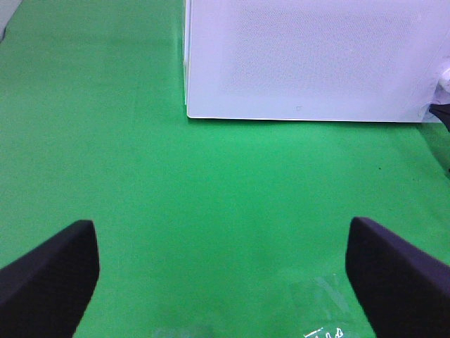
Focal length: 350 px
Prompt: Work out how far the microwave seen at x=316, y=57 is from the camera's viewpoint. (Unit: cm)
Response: approx. 47.6 cm

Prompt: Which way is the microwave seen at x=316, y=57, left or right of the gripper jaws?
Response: right

